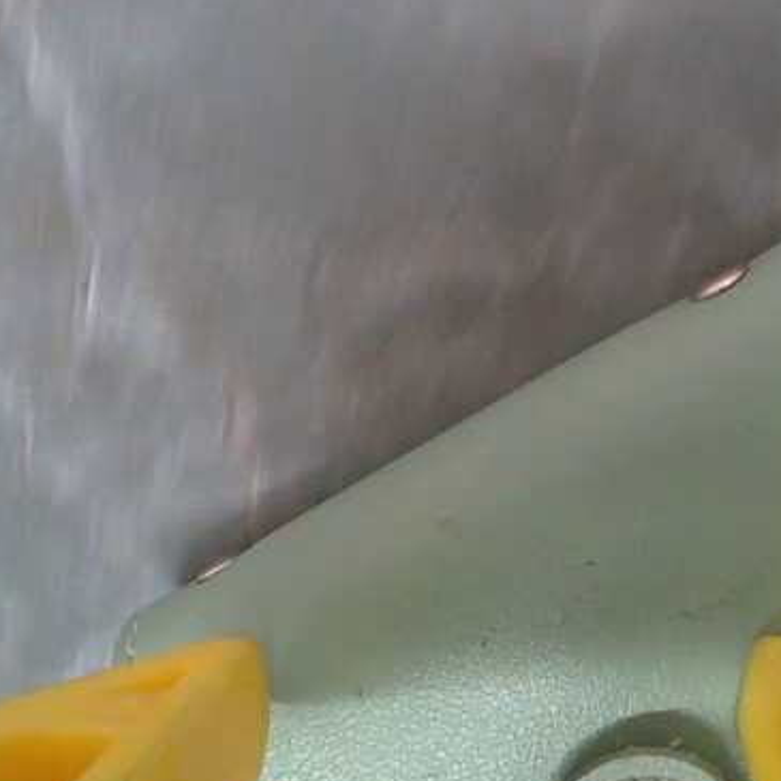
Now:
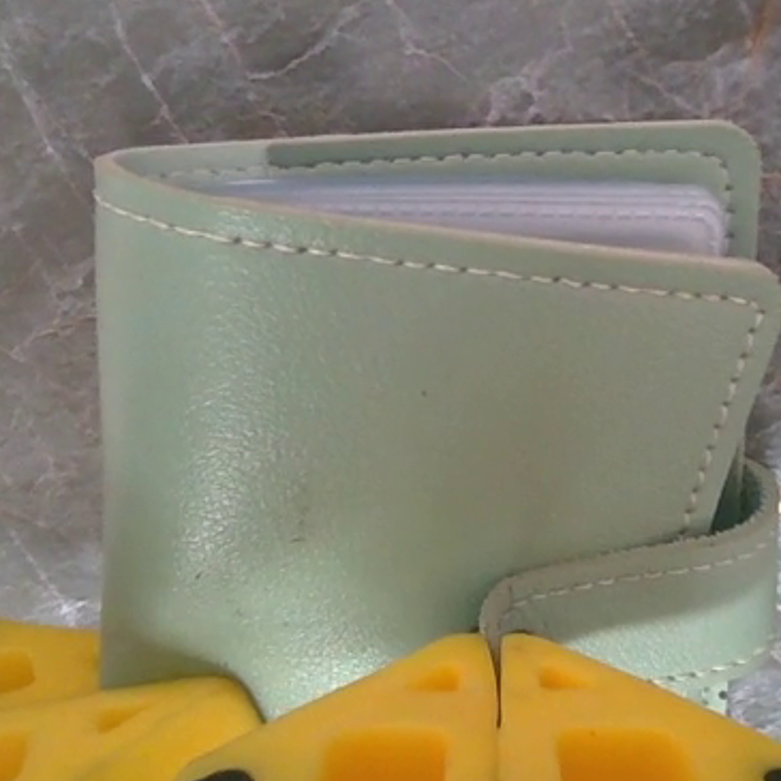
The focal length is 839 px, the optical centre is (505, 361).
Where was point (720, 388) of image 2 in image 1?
moved
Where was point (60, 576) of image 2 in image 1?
out of view
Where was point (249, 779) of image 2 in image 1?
on the gripper
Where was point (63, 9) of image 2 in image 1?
out of view
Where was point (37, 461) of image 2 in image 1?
out of view
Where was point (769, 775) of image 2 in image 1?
on the gripper
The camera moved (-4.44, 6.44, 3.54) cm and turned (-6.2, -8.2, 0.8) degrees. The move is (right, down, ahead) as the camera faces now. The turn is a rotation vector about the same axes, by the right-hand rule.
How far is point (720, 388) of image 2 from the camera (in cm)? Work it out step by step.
In image 1: it moved, so can't triangulate
Depth by eye ≈ 8.9 cm
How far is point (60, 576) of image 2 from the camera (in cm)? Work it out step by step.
In image 1: out of view, so can't triangulate
Depth by eye ≈ 16.1 cm
